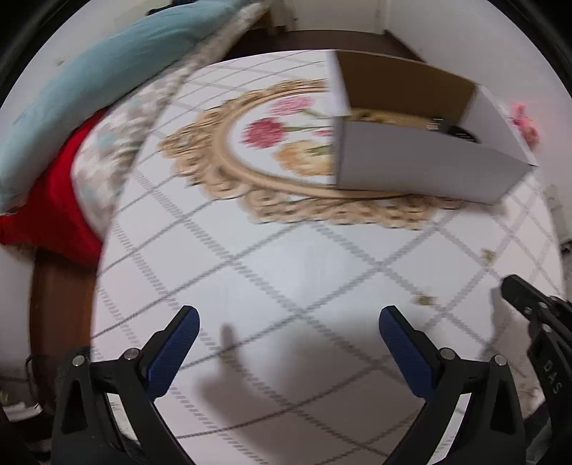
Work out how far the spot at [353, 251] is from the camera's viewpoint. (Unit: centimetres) Around 15.1 centimetres
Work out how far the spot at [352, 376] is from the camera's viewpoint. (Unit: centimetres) Around 12.2 centimetres
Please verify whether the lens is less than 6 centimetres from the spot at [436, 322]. No
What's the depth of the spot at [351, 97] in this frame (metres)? Around 0.189 metres
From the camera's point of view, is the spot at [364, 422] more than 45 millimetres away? Yes
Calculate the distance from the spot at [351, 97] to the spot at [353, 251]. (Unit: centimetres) Around 16.6 centimetres
